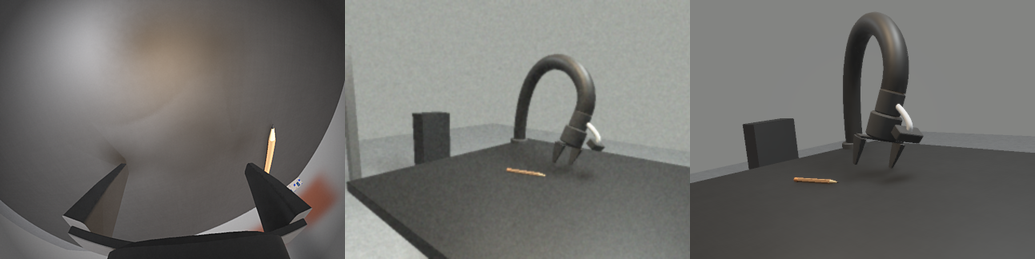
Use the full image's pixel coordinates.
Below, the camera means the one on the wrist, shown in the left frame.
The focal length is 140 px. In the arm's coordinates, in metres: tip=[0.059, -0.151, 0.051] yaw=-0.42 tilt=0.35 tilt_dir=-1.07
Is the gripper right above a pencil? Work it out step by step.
Pencil: pixel (269, 150)
Going straight down, the gripper lands at: (182, 155)
Error right in the picture ≈ 0.124 m
Error up in the picture ≈ -0.025 m (as if seen from straight overhead; perspective puts the point's pixel above the landing spot)
Picture right, in the arm's axes = (cos(yaw), sin(yaw)) = (cos(-0.42), sin(-0.42)) = (0.913, -0.408)
Picture up, in the arm's axes = (-sin(yaw), cos(yaw)) = (0.408, 0.913)
Move = error right * picture right + error up * picture up = 0.124 * (0.913, -0.408) + (-0.025) * (0.408, 0.913) = (0.103, -0.073) m
Goal = tip + move = (0.059, -0.151) + (0.103, -0.073) = (0.162, -0.224) m
Distance to move = sqrt(0.103^2 + (-0.073)^2) = 0.126 m
Lined up (within 0.02 m)? 0.126 >= 0.02, so no
